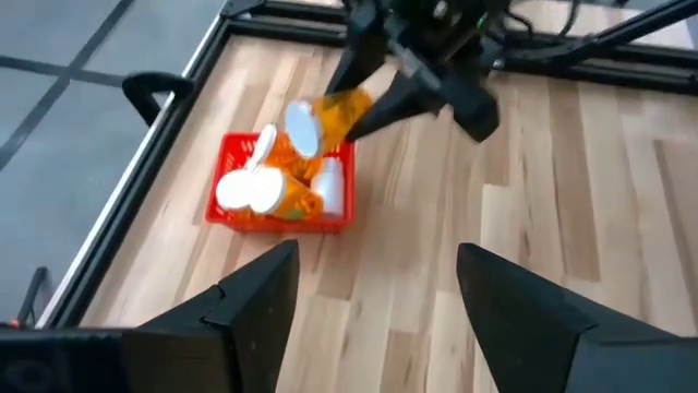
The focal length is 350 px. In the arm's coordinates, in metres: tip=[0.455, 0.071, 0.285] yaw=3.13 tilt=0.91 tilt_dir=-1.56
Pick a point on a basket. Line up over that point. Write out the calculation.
Basket: pixel (280, 225)
Going straight down, the gripper lands at: (370, 369)
Error right in the picture: about -0.095 m
Error up in the picture: about 0.140 m
Picture right, in the arm's axes = (cos(yaw), sin(yaw)) = (cos(3.13), sin(3.13)) = (-1.000, 0.012)
Picture up, in the arm's axes = (-sin(yaw), cos(yaw)) = (-0.012, -1.000)
Move = error right * picture right + error up * picture up = -0.095 * (-1.000, 0.012) + 0.140 * (-0.012, -1.000) = (0.093, -0.141) m
Goal = tip + move = (0.455, 0.071) + (0.093, -0.141) = (0.548, -0.070) m
Distance to move = sqrt(0.093^2 + (-0.141)^2) = 0.169 m
Lined up to begin with (within 0.02 m)? 0.169 >= 0.02, so no
